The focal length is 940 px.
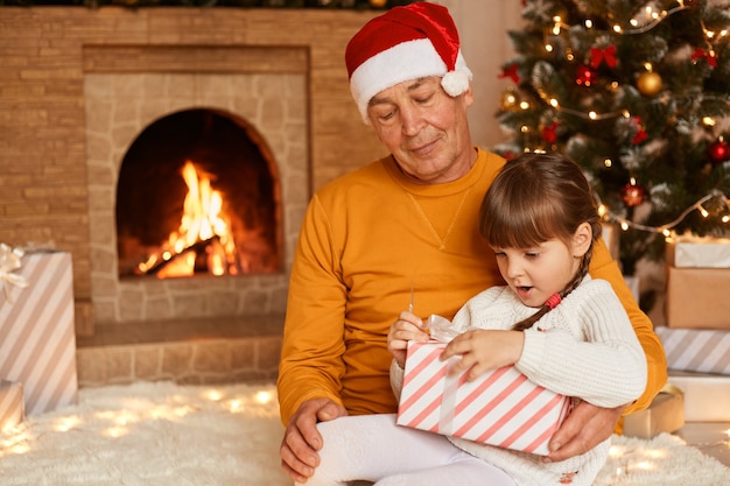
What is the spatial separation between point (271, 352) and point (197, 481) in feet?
4.00

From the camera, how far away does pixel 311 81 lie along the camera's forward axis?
3742 millimetres

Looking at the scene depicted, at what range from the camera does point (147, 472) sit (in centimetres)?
231

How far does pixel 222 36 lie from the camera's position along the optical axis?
11.8 ft

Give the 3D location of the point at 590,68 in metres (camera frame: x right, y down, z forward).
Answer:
(0.75, -0.58, 3.12)

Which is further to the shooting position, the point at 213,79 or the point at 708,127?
the point at 213,79

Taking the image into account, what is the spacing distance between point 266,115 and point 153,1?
0.63 metres

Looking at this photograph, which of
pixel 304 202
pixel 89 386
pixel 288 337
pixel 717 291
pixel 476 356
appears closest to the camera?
pixel 476 356

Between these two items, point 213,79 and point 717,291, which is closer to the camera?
point 717,291

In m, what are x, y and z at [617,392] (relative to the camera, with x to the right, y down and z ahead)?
(0.42, 0.25, 1.56)

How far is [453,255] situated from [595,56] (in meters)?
1.31

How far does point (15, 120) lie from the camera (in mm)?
3461

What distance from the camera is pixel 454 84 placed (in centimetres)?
190

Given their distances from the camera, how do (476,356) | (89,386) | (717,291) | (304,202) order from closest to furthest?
1. (476,356)
2. (717,291)
3. (89,386)
4. (304,202)

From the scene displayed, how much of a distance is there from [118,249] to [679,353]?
2270mm

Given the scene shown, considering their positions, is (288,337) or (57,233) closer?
(288,337)

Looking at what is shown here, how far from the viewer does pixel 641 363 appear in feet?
5.19

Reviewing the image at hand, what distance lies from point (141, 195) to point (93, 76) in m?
0.55

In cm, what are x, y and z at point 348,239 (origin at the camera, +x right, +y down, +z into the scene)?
(-4, -1, 201)

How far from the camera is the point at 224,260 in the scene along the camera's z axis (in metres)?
3.97

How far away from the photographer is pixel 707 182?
2.96 metres

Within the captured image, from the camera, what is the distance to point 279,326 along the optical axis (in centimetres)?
359

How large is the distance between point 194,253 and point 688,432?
7.06 ft
